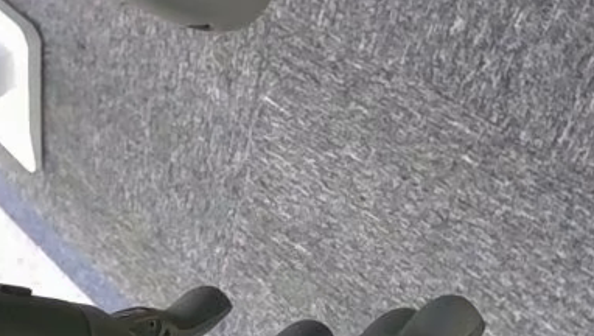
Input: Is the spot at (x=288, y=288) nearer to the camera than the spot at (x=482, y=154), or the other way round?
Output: The spot at (x=482, y=154).
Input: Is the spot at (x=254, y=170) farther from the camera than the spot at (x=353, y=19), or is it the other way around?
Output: The spot at (x=254, y=170).
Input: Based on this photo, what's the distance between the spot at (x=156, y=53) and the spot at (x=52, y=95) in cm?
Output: 36.7 centimetres.
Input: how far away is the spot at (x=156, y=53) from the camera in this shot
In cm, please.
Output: 106.1 centimetres.
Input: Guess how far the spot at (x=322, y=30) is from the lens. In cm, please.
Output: 83.5 centimetres.
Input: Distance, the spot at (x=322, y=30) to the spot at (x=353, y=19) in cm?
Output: 5.0 centimetres.
